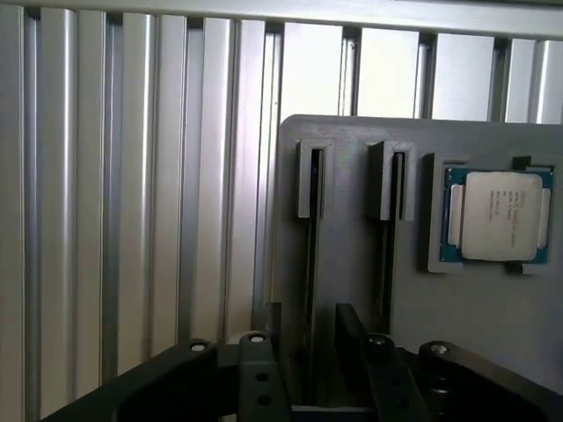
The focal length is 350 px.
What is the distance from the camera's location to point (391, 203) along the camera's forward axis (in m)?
0.153

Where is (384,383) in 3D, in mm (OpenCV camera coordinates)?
(25, 41, 82)

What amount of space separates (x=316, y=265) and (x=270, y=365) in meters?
0.080

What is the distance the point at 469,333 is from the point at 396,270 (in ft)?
0.182

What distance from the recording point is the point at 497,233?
16.3cm

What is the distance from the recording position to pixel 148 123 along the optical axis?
0.579ft

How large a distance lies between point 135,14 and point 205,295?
0.483 feet

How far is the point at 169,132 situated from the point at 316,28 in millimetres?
92

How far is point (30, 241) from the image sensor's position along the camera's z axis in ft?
0.585

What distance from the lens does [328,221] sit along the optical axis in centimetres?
17.4

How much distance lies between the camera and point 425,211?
6.70 inches

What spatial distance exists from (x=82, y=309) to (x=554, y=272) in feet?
0.814

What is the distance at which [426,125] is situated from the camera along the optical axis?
0.172m

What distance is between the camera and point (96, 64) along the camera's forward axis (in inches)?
6.82

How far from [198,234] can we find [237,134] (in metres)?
0.056

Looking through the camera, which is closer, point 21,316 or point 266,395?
point 266,395

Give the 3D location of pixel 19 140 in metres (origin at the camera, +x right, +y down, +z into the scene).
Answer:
(-0.133, -0.038, 0.174)

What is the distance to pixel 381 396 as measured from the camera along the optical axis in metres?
0.078

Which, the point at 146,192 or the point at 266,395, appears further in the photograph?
the point at 146,192

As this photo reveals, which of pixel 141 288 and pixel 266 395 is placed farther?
pixel 141 288

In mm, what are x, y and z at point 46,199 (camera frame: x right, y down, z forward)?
(-121, -8, 176)
